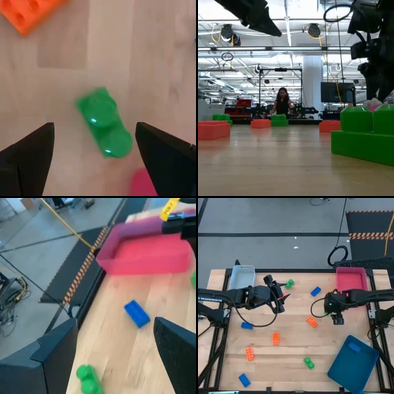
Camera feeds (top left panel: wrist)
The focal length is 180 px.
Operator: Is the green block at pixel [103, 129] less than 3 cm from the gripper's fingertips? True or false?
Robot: false
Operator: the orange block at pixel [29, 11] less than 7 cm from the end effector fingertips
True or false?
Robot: false
